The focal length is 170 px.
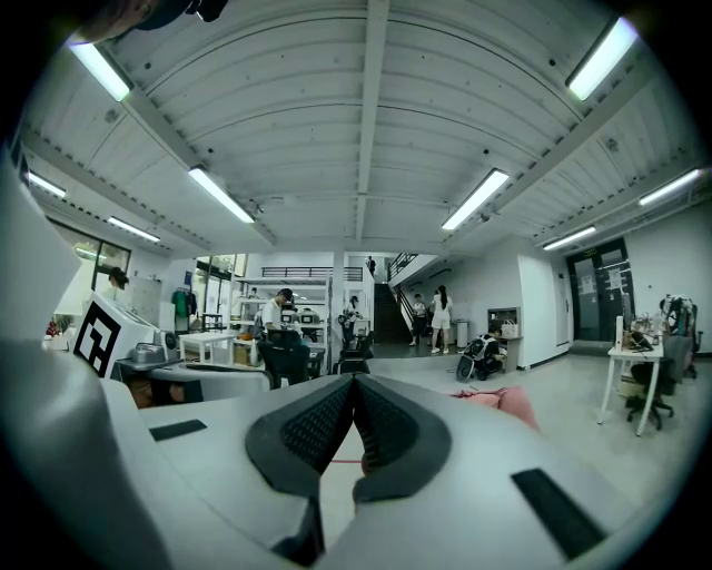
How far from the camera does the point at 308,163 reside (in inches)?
63.63

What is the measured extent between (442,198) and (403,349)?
3.595m

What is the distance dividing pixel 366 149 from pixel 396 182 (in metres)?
0.754

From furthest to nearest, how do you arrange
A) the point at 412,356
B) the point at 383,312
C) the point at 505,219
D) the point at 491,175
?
the point at 383,312
the point at 412,356
the point at 505,219
the point at 491,175

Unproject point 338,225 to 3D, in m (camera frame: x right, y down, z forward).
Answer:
(-0.309, -1.215, 3.015)

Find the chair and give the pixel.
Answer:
(506, 403)

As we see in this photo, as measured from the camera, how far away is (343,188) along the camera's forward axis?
2.052 m

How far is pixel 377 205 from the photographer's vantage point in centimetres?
243.3

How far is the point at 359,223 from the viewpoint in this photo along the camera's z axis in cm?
269.2

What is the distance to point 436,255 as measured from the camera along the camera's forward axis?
365.1 cm

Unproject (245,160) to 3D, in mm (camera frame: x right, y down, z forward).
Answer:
(-1264, -1489, 1439)

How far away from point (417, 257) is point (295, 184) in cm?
401.3

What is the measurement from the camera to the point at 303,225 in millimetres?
2988

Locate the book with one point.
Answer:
(330, 490)

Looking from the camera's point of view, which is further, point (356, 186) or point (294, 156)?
point (356, 186)

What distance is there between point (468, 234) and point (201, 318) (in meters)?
7.064

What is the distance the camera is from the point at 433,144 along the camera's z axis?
1308mm

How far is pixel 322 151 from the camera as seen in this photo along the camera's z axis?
147.9 cm
